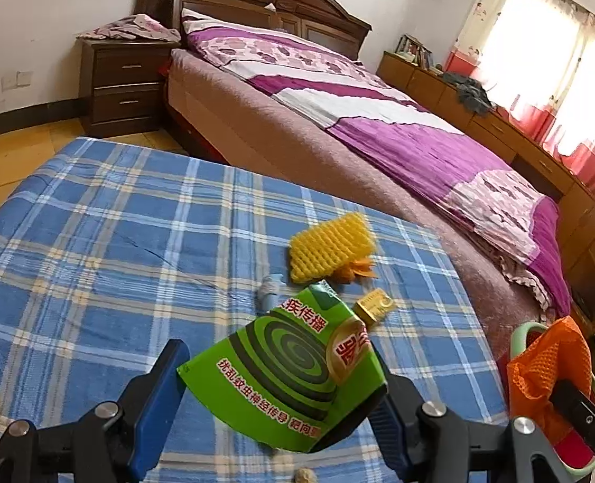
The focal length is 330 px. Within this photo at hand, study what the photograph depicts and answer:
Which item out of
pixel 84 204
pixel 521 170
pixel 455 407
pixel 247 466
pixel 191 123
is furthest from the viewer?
pixel 521 170

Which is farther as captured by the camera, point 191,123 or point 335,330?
point 191,123

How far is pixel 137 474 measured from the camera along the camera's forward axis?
0.055 m

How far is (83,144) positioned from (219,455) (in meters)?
0.400

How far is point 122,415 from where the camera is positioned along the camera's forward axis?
0.218 ft

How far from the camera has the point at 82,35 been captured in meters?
1.116

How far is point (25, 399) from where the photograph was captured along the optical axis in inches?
5.21

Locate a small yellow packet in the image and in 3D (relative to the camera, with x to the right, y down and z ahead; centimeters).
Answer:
(375, 306), at (7.4, 6.1, 29.5)

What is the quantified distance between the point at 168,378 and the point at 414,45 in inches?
151.92

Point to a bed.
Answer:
(384,123)

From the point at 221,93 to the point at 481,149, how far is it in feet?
5.162

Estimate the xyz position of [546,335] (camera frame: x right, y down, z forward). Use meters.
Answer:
(0.166, 0.058, 0.160)

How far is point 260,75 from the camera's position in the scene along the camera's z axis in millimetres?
1234

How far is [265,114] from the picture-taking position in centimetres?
105.5

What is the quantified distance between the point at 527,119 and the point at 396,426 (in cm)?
350.8

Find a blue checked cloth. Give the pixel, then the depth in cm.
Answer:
(77,251), 23.5 cm

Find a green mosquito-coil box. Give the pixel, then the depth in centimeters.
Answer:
(294, 366), 10.6 centimeters

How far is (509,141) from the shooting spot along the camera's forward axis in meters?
2.424

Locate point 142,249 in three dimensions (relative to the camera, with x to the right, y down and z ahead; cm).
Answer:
(-13.7, 0.6, 26.5)

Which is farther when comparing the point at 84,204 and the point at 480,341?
the point at 480,341

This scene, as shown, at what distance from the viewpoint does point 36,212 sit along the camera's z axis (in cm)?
24.1

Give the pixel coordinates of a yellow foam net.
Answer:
[328, 245]
